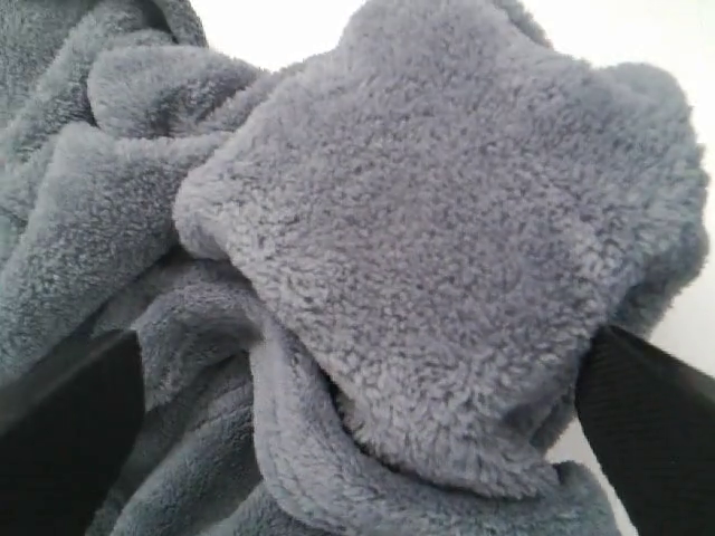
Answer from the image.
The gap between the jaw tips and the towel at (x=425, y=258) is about 3.2 cm.
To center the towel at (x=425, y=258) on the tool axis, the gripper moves 1.3 cm to the right and 2.8 cm up.
